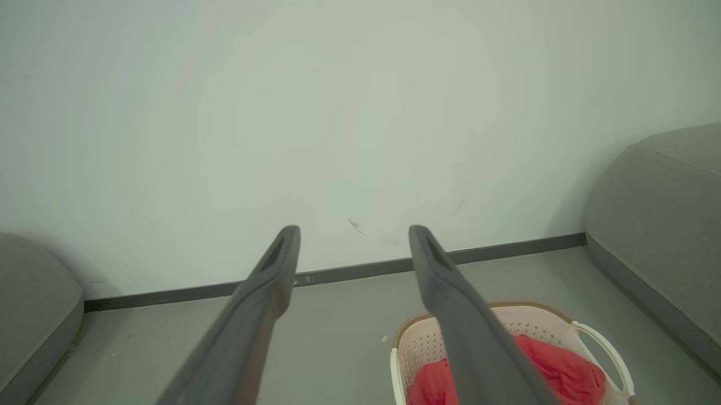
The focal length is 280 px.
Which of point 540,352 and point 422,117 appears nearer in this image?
point 540,352

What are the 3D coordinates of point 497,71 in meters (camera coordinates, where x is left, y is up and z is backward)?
(-0.255, 0.230, -0.505)

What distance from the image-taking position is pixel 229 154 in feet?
1.85

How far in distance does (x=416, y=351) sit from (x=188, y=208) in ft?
1.86

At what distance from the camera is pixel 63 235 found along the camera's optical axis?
25.19 inches

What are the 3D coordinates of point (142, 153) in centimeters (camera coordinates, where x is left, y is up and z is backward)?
(44.9, 8.4, -55.4)

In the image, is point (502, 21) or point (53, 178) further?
point (53, 178)

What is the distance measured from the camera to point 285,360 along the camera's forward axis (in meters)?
0.56

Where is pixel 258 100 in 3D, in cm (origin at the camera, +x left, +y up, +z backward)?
(19.0, 17.7, -51.4)

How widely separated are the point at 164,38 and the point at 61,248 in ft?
2.05

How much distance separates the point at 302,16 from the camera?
450 mm

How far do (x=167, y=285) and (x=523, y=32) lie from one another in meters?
1.01

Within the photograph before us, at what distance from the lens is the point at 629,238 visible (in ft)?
1.69

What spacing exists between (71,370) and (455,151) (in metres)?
0.99

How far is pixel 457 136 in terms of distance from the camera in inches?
22.37

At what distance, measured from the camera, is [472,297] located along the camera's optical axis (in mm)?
70

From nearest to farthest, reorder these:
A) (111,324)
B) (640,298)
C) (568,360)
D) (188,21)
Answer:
(568,360) < (188,21) < (640,298) < (111,324)

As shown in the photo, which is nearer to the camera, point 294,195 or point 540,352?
point 540,352

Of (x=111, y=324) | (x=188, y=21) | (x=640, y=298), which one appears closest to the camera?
(x=188, y=21)

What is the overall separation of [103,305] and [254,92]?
758mm

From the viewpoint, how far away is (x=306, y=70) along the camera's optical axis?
0.49m

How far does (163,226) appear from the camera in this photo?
645 mm

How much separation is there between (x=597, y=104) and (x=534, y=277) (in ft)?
1.36
